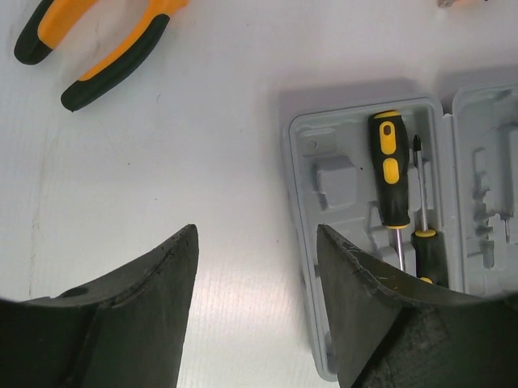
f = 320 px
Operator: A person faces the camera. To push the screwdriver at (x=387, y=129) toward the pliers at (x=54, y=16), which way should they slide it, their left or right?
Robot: Right.
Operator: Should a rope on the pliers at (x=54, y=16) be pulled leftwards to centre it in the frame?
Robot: No.
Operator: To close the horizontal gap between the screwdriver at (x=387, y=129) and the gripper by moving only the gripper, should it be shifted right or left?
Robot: Right.
